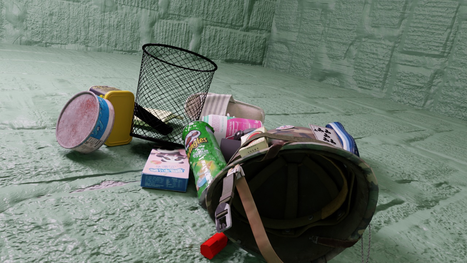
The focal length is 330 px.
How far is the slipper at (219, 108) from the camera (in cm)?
109.4
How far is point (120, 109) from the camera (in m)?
0.782
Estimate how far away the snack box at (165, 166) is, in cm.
69.6
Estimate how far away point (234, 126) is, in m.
0.852
